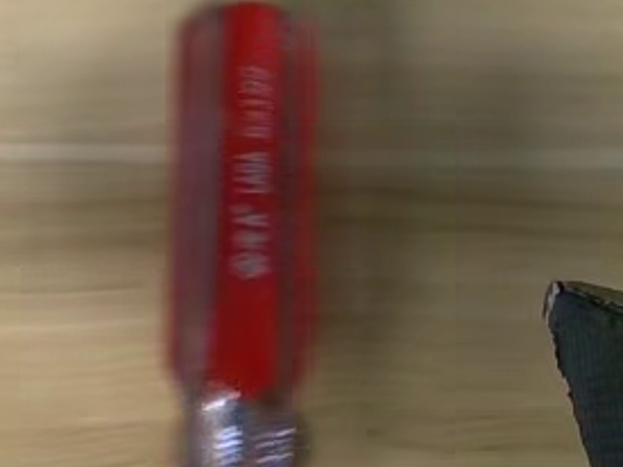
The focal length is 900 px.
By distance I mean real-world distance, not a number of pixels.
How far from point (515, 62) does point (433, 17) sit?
1.7 centimetres

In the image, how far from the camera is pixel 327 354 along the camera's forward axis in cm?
15.5

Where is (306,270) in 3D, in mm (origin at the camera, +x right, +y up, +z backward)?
(-1, -6, -154)

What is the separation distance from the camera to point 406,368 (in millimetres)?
154

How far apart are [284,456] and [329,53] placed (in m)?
0.07

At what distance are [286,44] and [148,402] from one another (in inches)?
2.60

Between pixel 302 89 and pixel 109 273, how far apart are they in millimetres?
46

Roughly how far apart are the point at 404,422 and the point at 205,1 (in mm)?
82

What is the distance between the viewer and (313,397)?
0.509ft

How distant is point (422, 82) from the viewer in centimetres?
16.4

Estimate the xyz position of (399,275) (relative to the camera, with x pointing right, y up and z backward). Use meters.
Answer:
(0.015, -0.007, -0.158)

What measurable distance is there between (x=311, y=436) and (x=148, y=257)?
4.2cm

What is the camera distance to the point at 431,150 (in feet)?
0.53

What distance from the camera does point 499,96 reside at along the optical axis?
0.545 ft

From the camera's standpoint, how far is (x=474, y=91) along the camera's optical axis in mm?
165

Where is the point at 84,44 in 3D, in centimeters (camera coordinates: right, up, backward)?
(-4.1, 3.4, -15.7)

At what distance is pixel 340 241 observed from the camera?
159mm

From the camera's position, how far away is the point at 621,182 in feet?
0.55
